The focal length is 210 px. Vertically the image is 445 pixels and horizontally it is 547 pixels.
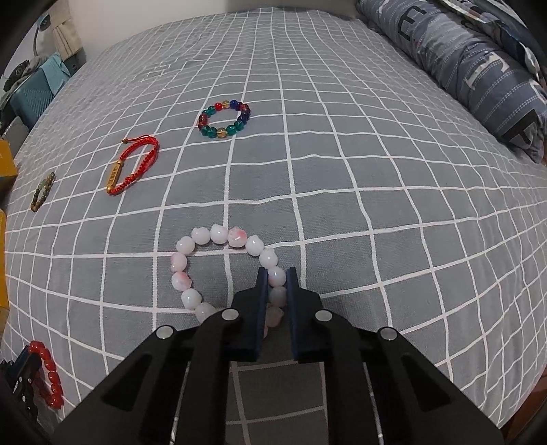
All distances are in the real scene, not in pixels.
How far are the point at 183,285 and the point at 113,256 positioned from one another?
70mm

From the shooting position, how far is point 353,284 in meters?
0.122

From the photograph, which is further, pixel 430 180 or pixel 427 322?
pixel 430 180

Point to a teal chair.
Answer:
(34, 89)

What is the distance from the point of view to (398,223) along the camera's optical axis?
5.64 inches

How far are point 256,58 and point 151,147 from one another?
31.3cm

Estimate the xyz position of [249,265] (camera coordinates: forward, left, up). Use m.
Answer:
(0.126, 0.018, -0.025)

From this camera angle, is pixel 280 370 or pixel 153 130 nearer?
pixel 280 370

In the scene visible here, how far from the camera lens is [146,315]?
0.105 m

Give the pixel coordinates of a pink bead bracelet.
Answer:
[202, 236]

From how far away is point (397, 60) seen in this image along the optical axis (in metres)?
0.429

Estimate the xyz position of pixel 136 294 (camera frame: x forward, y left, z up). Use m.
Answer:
(0.110, 0.094, -0.047)

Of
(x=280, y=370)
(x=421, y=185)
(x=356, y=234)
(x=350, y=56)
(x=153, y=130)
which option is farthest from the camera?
(x=350, y=56)

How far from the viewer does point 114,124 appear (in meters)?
0.218

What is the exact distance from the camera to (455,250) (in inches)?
5.24

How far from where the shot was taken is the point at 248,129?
7.55 inches

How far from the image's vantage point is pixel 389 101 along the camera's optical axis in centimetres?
25.3

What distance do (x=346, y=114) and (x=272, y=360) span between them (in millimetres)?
248

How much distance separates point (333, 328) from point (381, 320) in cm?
6.6
